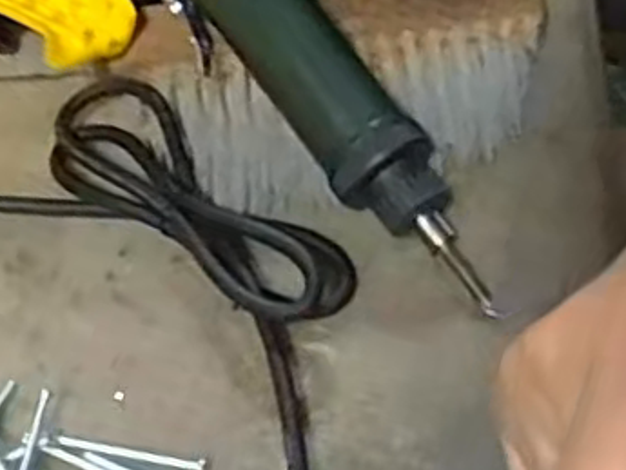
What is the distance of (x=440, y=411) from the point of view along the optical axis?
0.38 m

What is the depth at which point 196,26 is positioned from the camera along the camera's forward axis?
0.46 m

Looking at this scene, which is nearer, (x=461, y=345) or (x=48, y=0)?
(x=461, y=345)

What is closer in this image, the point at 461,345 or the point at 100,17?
the point at 461,345

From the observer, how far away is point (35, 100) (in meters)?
0.49

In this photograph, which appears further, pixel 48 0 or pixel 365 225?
pixel 48 0

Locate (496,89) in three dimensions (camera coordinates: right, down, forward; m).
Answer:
(0.080, -0.063, 0.451)

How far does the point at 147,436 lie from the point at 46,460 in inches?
1.44

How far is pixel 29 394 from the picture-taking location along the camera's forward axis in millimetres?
400

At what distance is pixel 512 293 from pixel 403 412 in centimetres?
6.4

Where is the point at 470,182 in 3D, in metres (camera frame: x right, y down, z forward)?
(0.065, -0.022, 0.426)

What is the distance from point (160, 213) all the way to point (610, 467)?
293mm

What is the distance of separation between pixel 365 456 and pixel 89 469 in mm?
99

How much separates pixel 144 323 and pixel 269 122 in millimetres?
100

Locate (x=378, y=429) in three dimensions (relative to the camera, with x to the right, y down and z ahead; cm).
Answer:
(2.4, 7.0, 37.6)

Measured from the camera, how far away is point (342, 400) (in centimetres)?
38.5

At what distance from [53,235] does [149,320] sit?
6.2 centimetres

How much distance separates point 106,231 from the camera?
1.446 feet

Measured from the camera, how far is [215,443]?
1.244ft

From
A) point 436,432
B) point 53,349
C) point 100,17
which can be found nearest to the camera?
point 436,432

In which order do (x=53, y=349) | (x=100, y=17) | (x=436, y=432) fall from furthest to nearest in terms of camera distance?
(x=100, y=17)
(x=53, y=349)
(x=436, y=432)

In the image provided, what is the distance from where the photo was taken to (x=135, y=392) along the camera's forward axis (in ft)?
1.30

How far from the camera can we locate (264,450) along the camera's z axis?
0.38 m
